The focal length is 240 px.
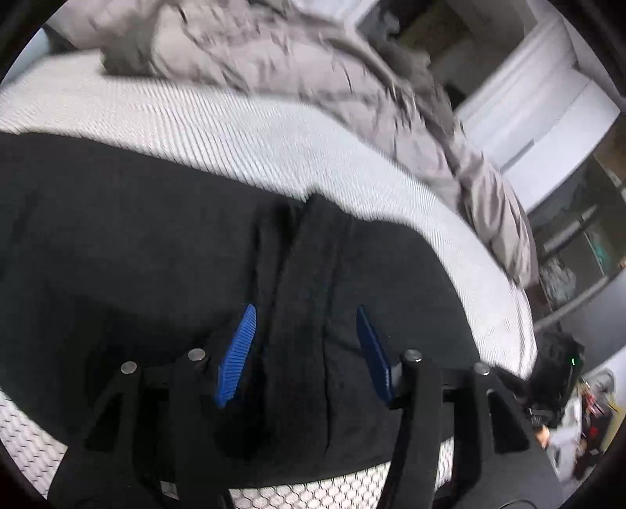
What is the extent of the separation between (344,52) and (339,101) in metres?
0.164

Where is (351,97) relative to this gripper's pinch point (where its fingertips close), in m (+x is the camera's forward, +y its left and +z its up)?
(0.414, -0.117, 0.435)

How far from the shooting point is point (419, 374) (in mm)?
68

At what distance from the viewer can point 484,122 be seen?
1447mm

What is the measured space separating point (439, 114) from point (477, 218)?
39.4 centimetres

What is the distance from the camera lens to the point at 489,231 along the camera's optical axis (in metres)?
0.723

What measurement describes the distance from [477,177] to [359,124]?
0.477 meters

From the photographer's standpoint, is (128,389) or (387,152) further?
(387,152)

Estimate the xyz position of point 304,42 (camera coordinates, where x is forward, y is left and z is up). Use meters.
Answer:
(0.433, 0.007, 0.507)

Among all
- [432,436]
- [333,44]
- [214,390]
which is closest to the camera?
[432,436]

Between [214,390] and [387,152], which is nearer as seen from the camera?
[214,390]

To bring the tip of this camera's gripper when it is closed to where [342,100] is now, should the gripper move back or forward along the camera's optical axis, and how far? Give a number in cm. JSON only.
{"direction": "forward", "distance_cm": 41.1}

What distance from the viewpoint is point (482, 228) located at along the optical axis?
0.729 m

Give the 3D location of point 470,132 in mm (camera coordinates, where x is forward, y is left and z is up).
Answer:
(1573, -1415, 1016)

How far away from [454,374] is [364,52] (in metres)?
0.753

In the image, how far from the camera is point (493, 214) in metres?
0.692

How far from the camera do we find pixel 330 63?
462mm

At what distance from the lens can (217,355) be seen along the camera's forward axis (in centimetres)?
8.0

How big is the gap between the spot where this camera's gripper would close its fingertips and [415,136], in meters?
0.668

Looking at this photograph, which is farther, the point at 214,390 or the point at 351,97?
the point at 351,97

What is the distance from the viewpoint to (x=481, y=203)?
693 millimetres

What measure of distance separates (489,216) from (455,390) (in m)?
0.904

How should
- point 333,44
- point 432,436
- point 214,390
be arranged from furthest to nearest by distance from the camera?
1. point 333,44
2. point 214,390
3. point 432,436

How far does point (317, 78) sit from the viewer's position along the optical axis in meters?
0.462

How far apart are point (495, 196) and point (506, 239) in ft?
0.566

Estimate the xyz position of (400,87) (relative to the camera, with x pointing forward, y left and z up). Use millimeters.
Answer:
(576, -283, 492)

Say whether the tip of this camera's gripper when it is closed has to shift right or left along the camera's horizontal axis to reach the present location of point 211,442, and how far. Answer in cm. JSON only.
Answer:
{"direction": "left", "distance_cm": 2.4}
